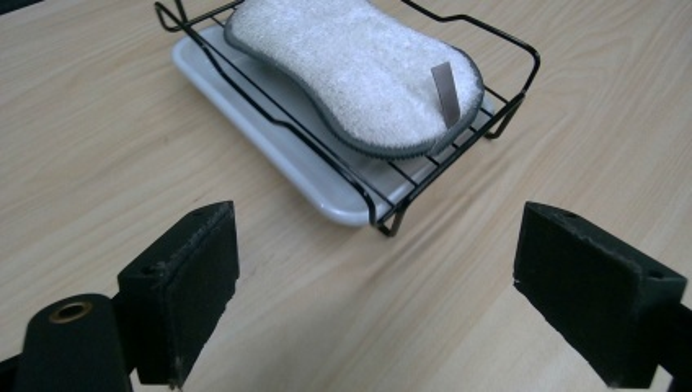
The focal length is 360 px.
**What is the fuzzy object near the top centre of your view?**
It looks like a white scrubbing sponge with a dark grey edge.

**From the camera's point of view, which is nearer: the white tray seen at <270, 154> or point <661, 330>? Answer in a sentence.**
I'd say point <661, 330>.

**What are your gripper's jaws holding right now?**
Nothing; they're open and empty.

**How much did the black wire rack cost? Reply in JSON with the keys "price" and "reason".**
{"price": null, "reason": "I can't tell what the rack cost from a photo."}

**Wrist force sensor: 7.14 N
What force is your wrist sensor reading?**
7.14 N

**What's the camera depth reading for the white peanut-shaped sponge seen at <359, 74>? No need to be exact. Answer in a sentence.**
Its depth is about 192 mm.

